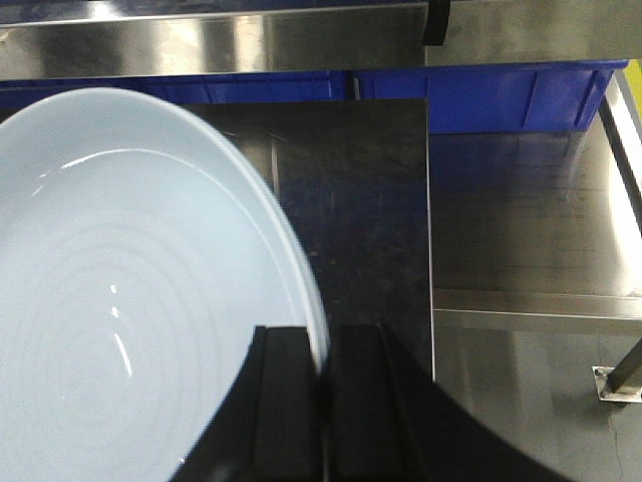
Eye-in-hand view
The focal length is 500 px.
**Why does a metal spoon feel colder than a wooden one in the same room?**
Metal conducts heat away from the skin faster than wood does.

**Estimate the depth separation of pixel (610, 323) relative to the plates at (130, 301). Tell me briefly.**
It's 50.6 centimetres deeper.

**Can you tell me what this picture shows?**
It shows a round white dish by a black gripper, in front of a dark panel, shiny metal surfaces and some blue containers.

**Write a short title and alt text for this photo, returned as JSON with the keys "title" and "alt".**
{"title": "White Dish in a Gripper", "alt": "A round white dish at the tip of a black gripper, with shiny metal surfaces and blue containers behind it."}

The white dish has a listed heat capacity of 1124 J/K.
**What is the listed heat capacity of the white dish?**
1124 J/K

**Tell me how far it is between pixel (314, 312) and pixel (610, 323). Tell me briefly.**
approx 72.4 centimetres

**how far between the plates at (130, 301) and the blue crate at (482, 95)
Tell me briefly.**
Close to 82.4 centimetres.

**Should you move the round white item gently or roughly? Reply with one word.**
Gently

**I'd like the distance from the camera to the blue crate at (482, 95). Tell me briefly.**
Depth: 88.6 centimetres.

